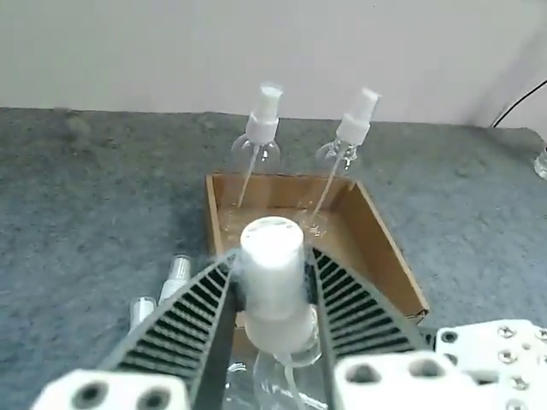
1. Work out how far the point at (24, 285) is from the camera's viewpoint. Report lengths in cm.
about 31 cm
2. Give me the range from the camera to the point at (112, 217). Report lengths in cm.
about 38 cm
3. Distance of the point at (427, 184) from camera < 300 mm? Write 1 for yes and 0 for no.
0
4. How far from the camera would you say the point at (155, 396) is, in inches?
about 3 in
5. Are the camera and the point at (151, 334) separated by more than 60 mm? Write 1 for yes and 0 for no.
1
